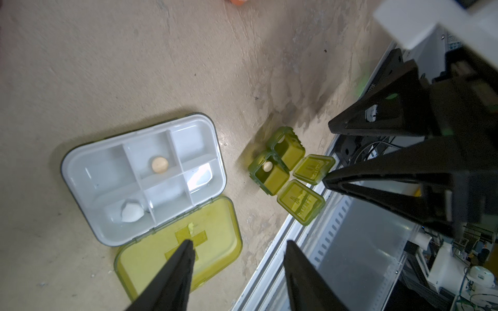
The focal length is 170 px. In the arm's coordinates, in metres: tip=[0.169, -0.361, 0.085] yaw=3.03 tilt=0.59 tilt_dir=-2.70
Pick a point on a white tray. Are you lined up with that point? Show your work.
White tray: at (109, 176)
Where the gripper would land: (205, 203)
Gap right in the image ≈ -0.062 m
Gap up in the image ≈ 0.031 m
Image right, in the arm's axes = (cos(yaw), sin(yaw)) = (cos(3.03), sin(3.03)) = (-0.994, 0.111)
Image up, in the arm's axes = (-sin(yaw), cos(yaw)) = (-0.111, -0.994)
Move = gap right × image right + gap up × image up = -0.062 × (-0.994, 0.111) + 0.031 × (-0.111, -0.994) = (0.058, -0.038) m
Target = tip + move = (0.169, -0.361) + (0.058, -0.038) = (0.227, -0.399) m
Length of the move = √(0.058² + (-0.038)²) = 0.069 m
Lined up (within 0.02 m)? 0.069 ≥ 0.02, so no
